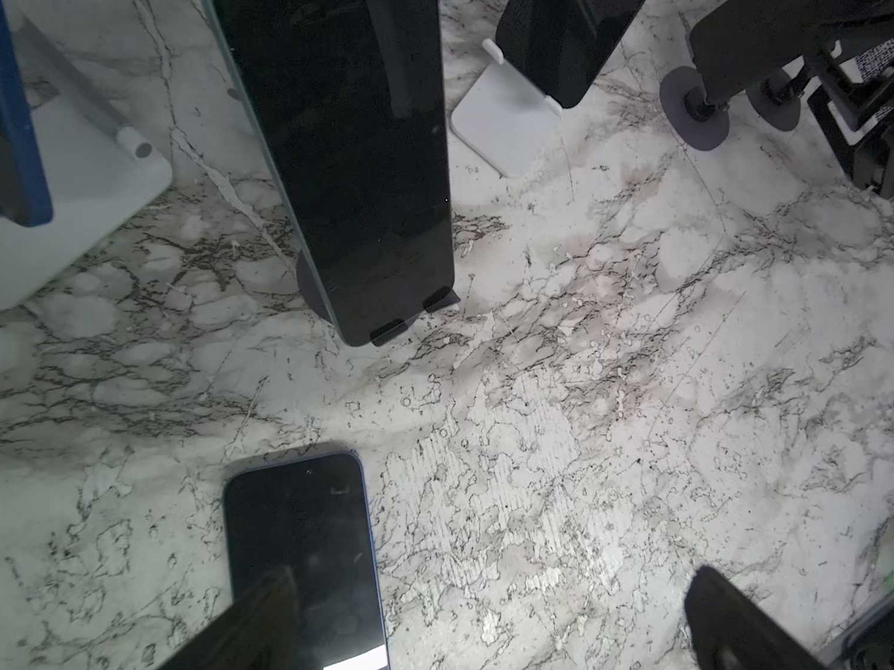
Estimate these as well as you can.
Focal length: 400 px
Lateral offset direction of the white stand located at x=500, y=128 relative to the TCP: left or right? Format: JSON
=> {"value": "right"}
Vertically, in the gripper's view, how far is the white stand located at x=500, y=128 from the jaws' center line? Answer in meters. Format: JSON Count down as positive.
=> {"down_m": -0.103}
